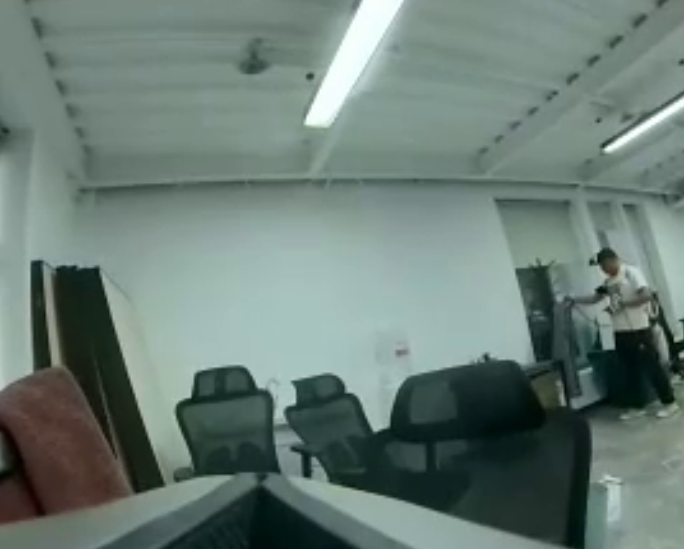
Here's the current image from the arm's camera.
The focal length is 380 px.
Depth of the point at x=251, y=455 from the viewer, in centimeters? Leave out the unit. 185.8
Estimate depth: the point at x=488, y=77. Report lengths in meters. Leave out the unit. 2.795
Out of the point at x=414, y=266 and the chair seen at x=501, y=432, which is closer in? chair seen at x=501, y=432
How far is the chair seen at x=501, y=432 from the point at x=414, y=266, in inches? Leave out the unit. 112.2
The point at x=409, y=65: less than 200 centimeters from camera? no
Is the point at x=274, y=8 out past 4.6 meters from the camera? no
